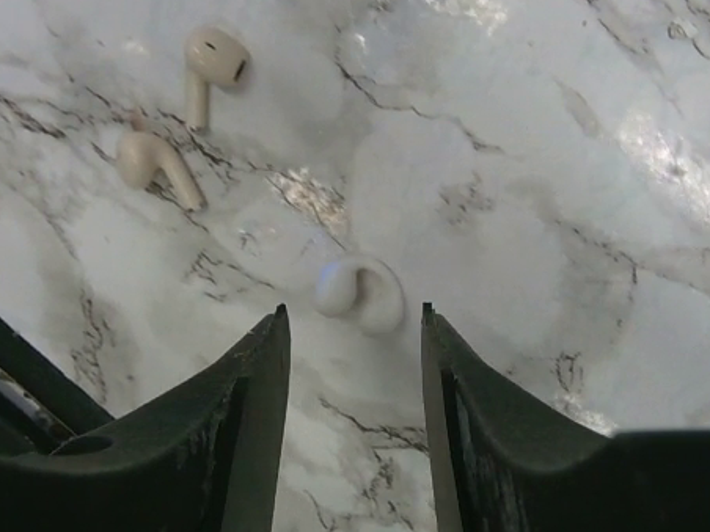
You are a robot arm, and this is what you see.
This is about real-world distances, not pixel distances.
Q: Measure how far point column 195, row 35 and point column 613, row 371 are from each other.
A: About 6.3 in.
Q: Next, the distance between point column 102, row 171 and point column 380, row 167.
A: About 3.7 in.
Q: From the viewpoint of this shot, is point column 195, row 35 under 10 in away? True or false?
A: True.
